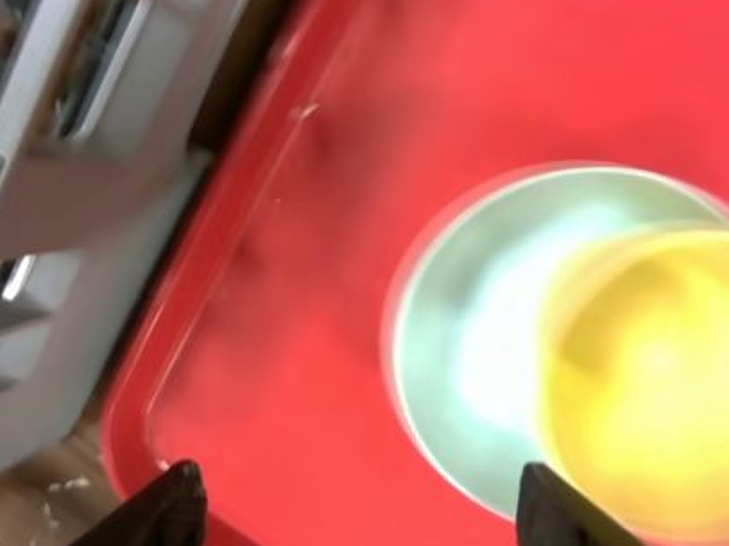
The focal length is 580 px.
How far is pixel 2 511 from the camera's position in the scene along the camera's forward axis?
290mm

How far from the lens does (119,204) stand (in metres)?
0.20

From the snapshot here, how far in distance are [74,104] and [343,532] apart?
0.662 feet

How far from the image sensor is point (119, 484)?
0.26 meters

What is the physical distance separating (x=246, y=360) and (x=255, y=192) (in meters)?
0.07

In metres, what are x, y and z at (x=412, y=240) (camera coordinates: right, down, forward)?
(0.019, -0.012, 0.226)

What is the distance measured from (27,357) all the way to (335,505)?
0.456ft

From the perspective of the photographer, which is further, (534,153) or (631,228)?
(534,153)

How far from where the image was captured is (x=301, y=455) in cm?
25.3

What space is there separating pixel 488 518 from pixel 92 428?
18.5 cm

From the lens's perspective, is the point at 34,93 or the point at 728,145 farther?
the point at 728,145

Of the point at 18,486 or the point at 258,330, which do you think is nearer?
the point at 258,330

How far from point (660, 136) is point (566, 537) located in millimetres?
172

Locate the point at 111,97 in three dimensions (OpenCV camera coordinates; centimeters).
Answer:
(-7.5, -5.2, 17.0)

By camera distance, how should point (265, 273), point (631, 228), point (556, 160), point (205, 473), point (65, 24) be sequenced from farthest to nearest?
point (205, 473) > point (265, 273) > point (556, 160) > point (631, 228) > point (65, 24)

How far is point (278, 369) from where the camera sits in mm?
247

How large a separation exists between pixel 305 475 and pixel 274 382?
0.146 feet

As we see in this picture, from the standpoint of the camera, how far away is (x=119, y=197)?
194mm

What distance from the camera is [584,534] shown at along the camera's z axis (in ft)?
0.22

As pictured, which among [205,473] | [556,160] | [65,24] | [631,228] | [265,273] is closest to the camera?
[65,24]

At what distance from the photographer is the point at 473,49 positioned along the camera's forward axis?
0.684 ft

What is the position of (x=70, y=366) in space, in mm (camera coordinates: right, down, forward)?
(-119, 38, 232)

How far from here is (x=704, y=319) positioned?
0.19 meters
